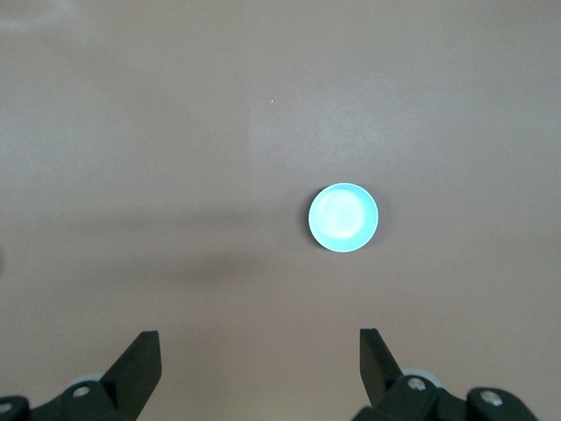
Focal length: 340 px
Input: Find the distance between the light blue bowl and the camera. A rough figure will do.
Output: About 622 millimeters
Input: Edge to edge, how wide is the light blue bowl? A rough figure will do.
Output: About 123 millimeters
